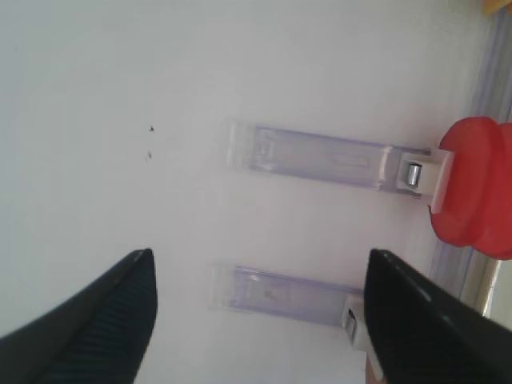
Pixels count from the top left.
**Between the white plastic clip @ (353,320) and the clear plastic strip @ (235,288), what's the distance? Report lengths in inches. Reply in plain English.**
About 3.7 inches.

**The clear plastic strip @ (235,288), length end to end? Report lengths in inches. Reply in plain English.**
I make the clear plastic strip @ (235,288) about 4.2 inches.

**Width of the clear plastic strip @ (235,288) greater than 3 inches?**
no

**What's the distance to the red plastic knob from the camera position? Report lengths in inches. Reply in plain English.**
8.4 inches, roughly.

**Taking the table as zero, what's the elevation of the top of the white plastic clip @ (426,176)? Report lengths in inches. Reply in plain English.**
Its top is 2.0 inches up.

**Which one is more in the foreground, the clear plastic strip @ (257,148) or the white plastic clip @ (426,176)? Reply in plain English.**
The white plastic clip is nearer.

